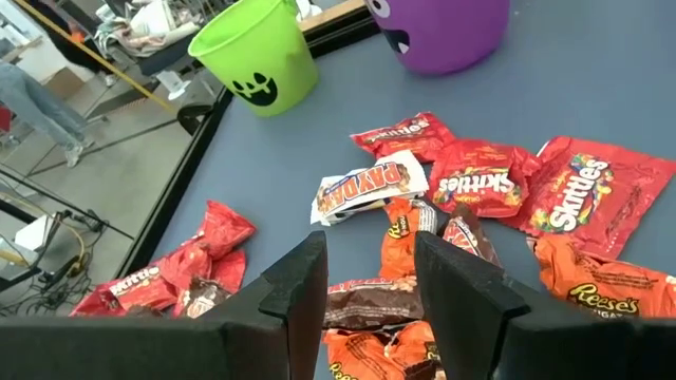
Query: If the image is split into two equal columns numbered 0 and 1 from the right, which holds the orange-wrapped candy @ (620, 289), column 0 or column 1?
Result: column 0
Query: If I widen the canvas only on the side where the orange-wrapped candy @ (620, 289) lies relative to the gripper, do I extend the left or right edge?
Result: right
